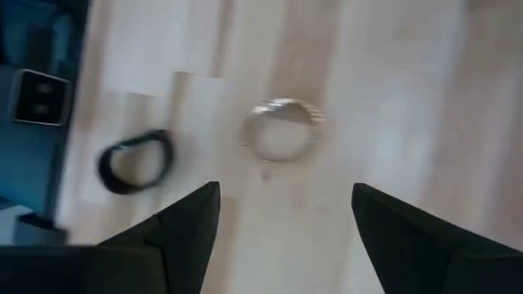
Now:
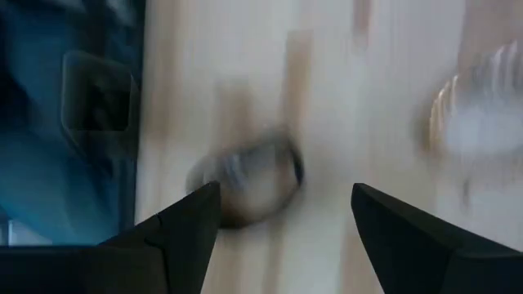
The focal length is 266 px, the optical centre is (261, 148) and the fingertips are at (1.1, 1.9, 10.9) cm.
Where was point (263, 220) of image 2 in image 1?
[150, 185]
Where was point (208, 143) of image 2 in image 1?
[116, 132]
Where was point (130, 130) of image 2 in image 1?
[63, 121]
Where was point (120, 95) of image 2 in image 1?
[58, 96]
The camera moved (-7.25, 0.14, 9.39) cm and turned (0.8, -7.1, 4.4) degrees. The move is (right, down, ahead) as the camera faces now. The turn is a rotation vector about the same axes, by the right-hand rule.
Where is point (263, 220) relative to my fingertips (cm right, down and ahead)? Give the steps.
Match in image 1: (150, 185)
Lens distortion: small
Corrected for the turn = (150, 185) rotated by (-0.8, 7.1, -4.4) degrees = (190, 194)
Shift in x = 190 - 263 = -73 px
Pixels from centre = 190 - 261 = -71 px
Depth = (focal length * move right - pixels from centre * move ahead) / shift = (266 * (-7.25) - (-71) * 9.39) / (-73) = (-1928.5 - (-666.69)) / (-73) = -1261.81 / (-73) = 17.3 cm
Right of the camera = (x - centre x) * depth / focal length = (263 - 261) * 17.3 / 266 = 0.1 cm
Down from the camera = (y - centre y) * depth / focal length = (220 - 148) * 17.3 / 266 = 4.7 cm
From the fingertips = (right, down, depth) - fingertips = (0.1, 4.7, 17.3) - (1.1, 1.9, 10.9) = (-1.0, 2.8, 6.4) cm
Between the fingers? no
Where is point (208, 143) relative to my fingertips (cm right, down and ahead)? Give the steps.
Match in image 1: (116, 132)
Lens distortion: small
Corrected for the turn = (116, 132) rotated by (-0.8, 7.1, -4.4) degrees = (156, 146)
Shift in x = 156 - 208 = -52 px
Pixels from centre = 156 - 261 = -105 px
Depth = (focal length * move right - pixels from centre * move ahead) / shift = (266 * (-7.25) - (-105) * 9.39) / (-52) = (-1928.5 - (-985.95)) / (-52) = -942.55 / (-52) = 18.1 cm
Right of the camera = (x - centre x) * depth / focal length = (208 - 261) * 18.1 / 266 = -3.6 cm
Down from the camera = (y - centre y) * depth / focal length = (143 - 148) * 18.1 / 266 = -0.3 cm
From the fingertips = (right, down, depth) - fingertips = (-3.6, -0.3, 18.1) - (1.1, 1.9, 10.9) = (-4.7, -2.2, 7.2) cm
Between the fingers? no
